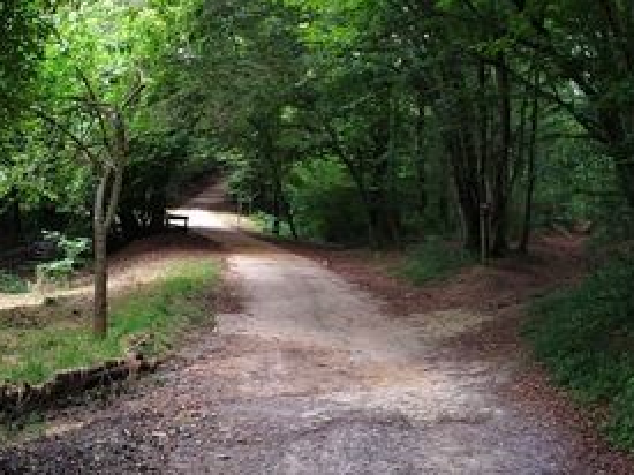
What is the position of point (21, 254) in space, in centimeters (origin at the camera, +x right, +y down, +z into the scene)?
(-902, 53, 2937)

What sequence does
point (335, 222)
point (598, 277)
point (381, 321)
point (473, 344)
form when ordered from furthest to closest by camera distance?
1. point (335, 222)
2. point (381, 321)
3. point (473, 344)
4. point (598, 277)

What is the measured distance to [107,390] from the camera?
33.5ft

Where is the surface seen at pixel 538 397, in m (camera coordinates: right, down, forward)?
(2.02, 1.47, 9.26)

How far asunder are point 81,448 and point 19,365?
4.09 metres

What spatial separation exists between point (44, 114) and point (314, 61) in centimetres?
795

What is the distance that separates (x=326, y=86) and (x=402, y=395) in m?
11.1

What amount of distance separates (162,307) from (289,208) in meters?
22.1

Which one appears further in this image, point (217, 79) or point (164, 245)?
point (164, 245)

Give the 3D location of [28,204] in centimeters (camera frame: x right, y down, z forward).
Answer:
(-511, -59, 1705)

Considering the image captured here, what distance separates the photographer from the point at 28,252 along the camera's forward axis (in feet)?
97.0

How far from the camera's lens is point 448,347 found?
499 inches

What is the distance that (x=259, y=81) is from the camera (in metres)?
18.4

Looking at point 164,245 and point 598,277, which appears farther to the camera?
point 164,245

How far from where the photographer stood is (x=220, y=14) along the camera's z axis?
1755cm

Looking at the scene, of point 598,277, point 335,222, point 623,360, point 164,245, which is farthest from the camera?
point 335,222

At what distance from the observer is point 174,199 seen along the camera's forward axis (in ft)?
137

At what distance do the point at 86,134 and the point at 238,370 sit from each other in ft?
19.1

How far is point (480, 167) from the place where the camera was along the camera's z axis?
2092cm

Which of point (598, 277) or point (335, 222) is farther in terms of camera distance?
point (335, 222)

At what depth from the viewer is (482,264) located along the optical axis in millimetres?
19978

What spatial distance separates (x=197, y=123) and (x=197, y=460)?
13.6 metres

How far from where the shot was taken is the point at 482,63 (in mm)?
16439
